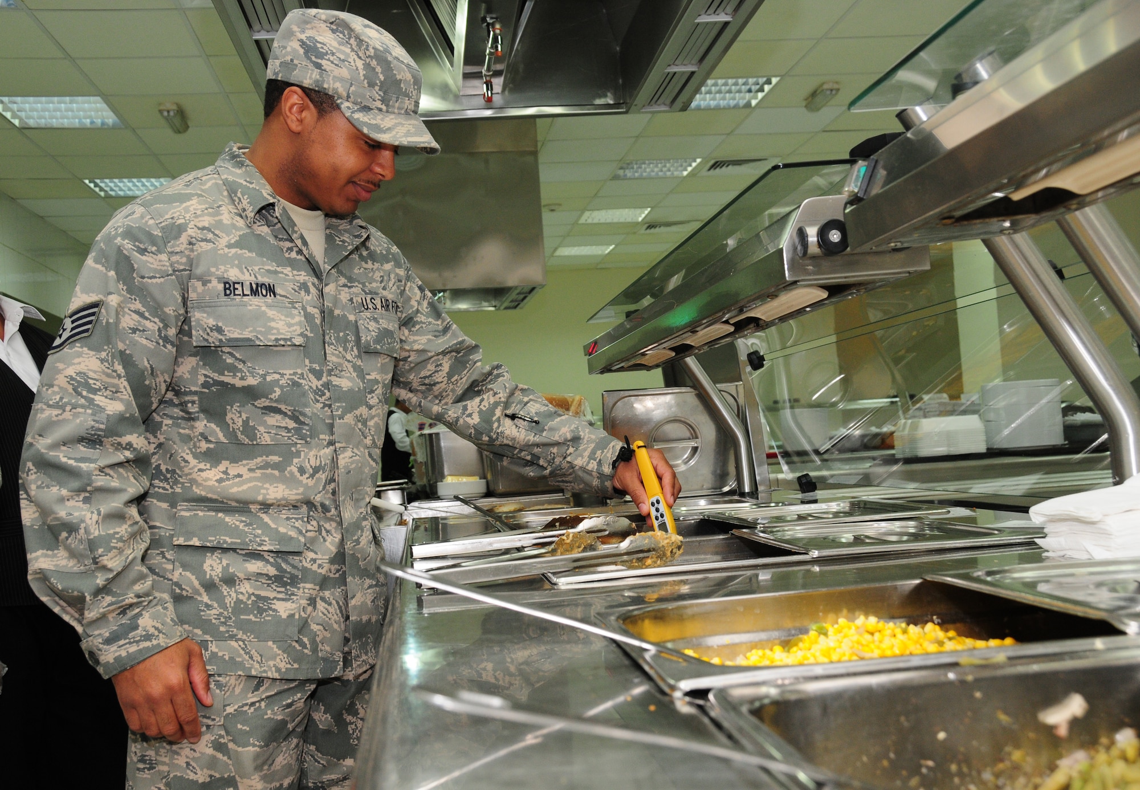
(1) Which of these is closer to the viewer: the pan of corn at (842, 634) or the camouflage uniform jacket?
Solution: The nearer one is the pan of corn.
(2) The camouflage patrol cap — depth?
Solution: 1.31 m.
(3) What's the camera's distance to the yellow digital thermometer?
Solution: That's 1.46 m.
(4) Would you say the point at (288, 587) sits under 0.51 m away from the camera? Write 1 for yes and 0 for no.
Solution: 0
